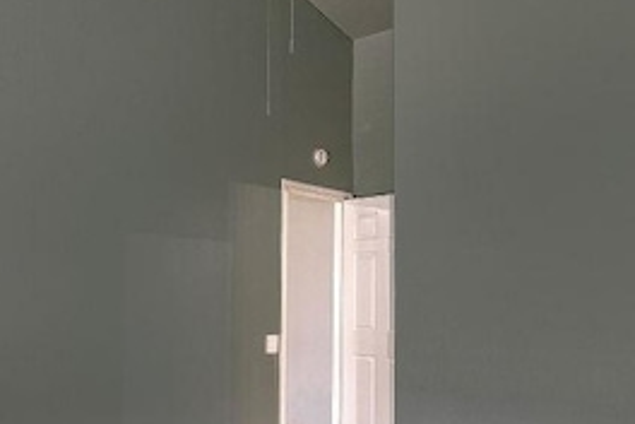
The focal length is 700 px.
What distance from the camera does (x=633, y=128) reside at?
3854 mm

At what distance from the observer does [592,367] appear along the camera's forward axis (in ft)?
12.5

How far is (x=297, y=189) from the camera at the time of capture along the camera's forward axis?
5427 millimetres

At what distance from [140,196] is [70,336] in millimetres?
972

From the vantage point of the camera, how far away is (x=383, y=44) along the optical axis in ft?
19.6

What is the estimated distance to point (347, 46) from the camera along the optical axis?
6030 mm

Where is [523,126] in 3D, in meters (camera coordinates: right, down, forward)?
(1.08, -0.45, 4.19)

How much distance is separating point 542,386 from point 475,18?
6.97 feet

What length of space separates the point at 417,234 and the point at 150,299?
1.68 meters

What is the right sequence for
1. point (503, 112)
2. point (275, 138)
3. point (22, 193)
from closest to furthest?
point (22, 193), point (503, 112), point (275, 138)

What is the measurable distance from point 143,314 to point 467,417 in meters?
1.99

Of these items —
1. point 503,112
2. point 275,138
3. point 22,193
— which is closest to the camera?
point 22,193

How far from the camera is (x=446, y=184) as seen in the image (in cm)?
441

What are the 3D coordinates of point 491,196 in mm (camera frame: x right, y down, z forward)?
(947, -68, 4245)

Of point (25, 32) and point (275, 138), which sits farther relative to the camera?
point (275, 138)

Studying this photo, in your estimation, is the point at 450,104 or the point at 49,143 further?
the point at 450,104

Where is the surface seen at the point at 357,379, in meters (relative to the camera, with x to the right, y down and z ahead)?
(0.29, 1.36, 5.68)

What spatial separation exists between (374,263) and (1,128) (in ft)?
10.1

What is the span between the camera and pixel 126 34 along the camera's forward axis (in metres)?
4.25

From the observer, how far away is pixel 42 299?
11.9ft

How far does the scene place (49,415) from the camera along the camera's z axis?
358cm

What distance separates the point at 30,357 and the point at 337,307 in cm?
277
